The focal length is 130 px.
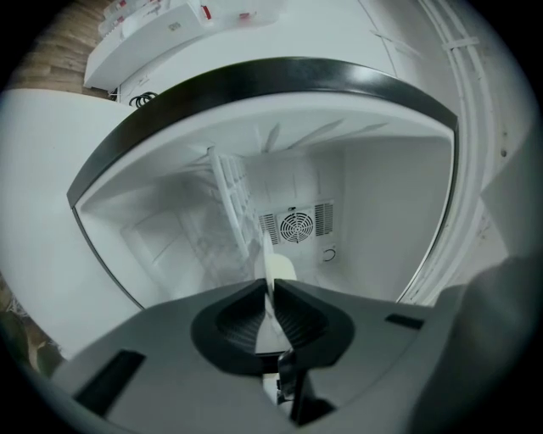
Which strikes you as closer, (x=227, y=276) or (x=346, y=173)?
(x=346, y=173)

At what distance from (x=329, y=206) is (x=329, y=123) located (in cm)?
25.0

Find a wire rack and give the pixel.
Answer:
(233, 200)

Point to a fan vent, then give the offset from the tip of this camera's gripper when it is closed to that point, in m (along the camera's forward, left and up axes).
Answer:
(297, 225), offset (0.185, -0.054, 0.031)

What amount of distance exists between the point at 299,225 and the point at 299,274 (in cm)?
17.6

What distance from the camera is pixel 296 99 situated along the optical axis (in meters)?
0.044

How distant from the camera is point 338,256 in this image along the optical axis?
1.164ft

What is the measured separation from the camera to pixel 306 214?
288 millimetres

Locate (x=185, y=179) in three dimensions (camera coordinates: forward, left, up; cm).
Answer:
(24.2, 18.5, 8.1)

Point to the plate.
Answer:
[274,274]

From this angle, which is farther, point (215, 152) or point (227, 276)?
point (227, 276)

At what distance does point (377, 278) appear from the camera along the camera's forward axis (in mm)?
208

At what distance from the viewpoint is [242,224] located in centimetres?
13.3

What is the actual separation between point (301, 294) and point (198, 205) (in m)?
0.279

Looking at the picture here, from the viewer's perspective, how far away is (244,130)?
2.49 inches

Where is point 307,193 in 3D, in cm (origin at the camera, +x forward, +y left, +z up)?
(27.7, -8.1, 5.1)

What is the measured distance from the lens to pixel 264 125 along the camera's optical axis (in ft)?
0.200

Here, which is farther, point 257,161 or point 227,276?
point 227,276

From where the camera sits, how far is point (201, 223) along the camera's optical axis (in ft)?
0.936

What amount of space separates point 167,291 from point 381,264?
0.392 metres
